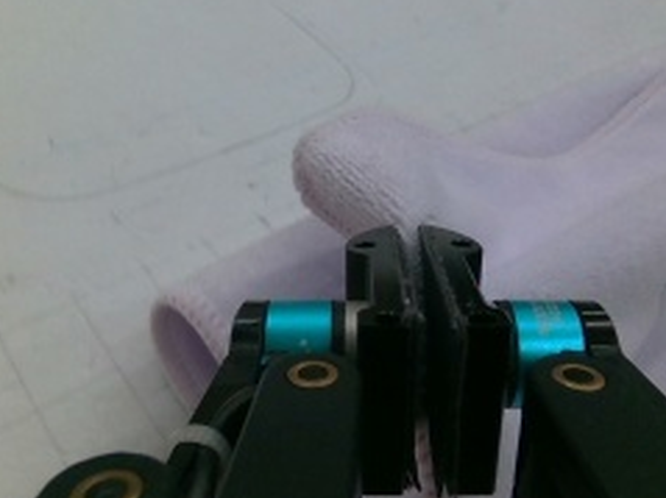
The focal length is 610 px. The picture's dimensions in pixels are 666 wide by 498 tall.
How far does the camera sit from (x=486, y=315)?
79mm

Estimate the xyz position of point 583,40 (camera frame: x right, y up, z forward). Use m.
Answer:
(0.133, 0.111, 0.317)

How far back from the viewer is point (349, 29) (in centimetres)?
27.8

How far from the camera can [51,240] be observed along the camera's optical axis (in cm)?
17.1

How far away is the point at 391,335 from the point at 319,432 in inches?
0.83

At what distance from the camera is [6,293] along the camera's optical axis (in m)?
0.158

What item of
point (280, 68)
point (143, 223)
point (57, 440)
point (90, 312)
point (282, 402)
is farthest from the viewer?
point (280, 68)

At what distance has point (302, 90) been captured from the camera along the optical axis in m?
0.240

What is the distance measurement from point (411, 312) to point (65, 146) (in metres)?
0.155

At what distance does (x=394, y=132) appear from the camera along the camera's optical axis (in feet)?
0.463

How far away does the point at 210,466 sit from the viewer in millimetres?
63

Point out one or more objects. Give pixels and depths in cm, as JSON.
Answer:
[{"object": "white mat", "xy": [37, 84], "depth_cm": 21.4}]

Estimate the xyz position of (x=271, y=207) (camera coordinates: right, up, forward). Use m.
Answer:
(-0.020, 0.013, 0.195)

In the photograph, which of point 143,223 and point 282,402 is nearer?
point 282,402

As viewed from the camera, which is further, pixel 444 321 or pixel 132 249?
pixel 132 249

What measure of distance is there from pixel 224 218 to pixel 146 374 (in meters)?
0.057

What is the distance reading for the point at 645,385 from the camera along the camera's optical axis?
0.070 meters

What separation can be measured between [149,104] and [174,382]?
4.49 inches
